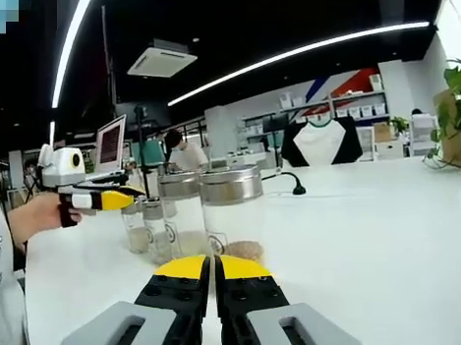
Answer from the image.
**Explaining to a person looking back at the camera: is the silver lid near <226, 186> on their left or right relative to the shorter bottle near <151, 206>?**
left

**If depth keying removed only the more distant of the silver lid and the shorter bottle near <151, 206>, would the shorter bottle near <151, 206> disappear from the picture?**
yes

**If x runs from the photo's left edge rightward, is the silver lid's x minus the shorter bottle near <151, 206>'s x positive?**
yes

